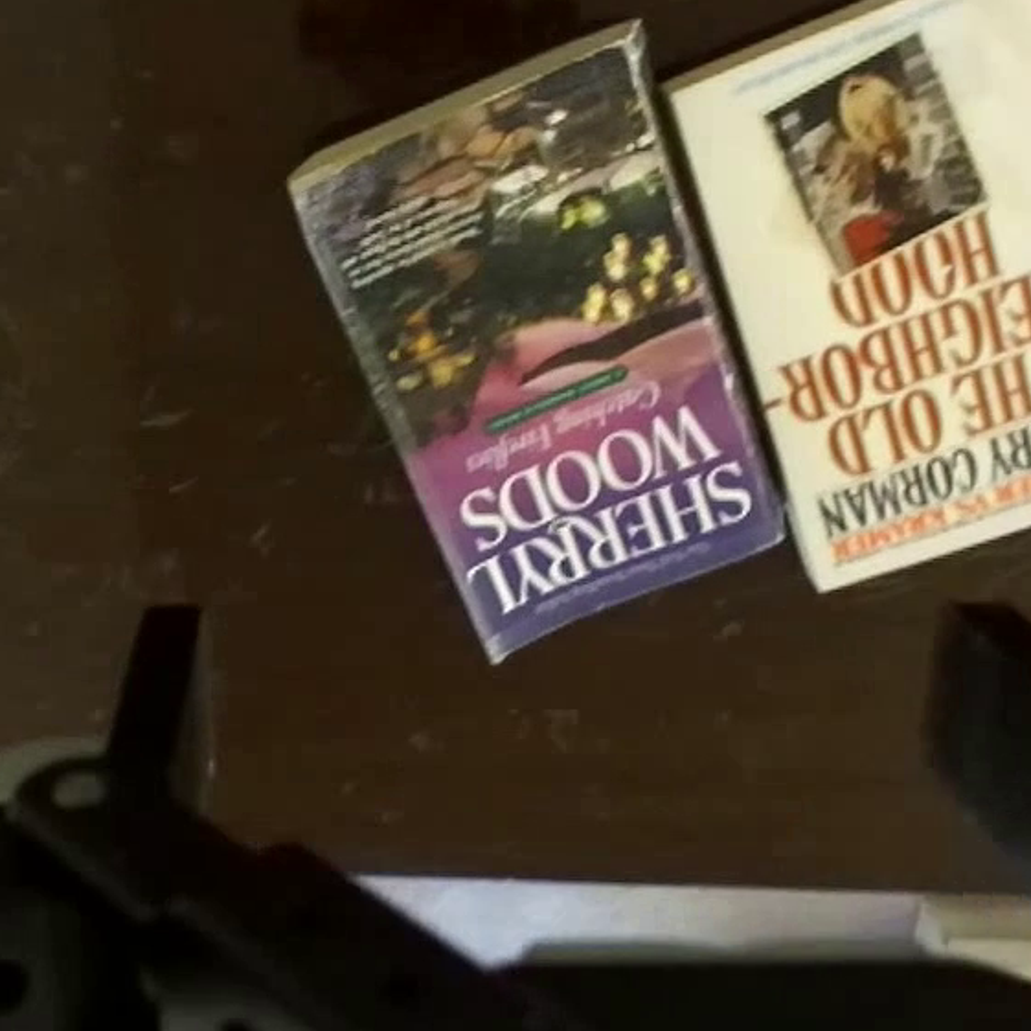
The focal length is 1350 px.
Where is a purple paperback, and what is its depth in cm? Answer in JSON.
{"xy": [491, 214], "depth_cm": 40.4}
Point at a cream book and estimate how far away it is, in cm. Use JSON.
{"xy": [875, 131], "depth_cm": 41.2}
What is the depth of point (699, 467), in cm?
43.9
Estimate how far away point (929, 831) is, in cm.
51.6
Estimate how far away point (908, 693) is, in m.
0.493
